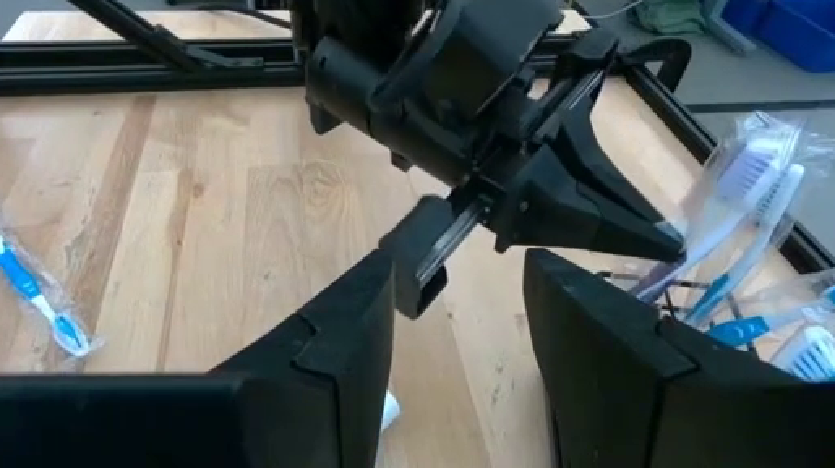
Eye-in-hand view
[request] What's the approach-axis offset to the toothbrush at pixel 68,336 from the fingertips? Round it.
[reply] 17 centimetres or so.
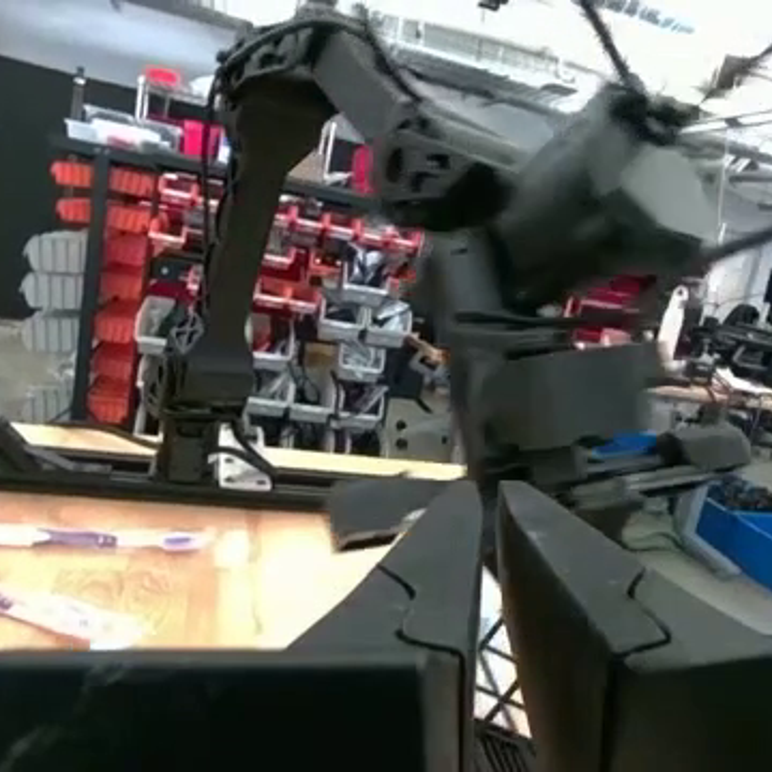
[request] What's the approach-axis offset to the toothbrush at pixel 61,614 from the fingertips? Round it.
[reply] 28 centimetres or so.
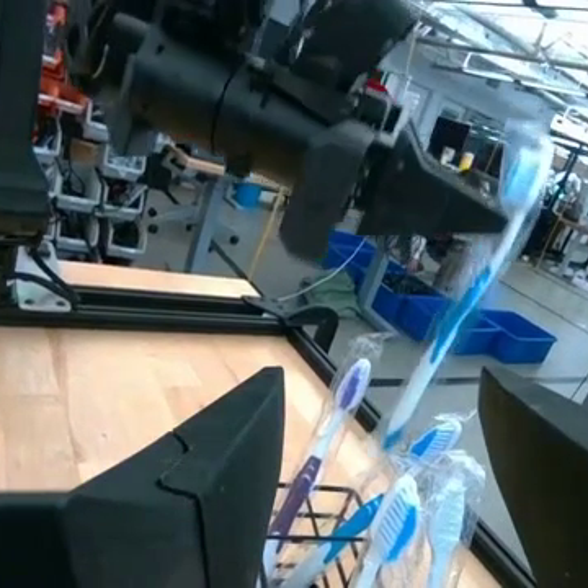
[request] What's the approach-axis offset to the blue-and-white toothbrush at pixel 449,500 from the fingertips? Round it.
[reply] 8 centimetres or so.
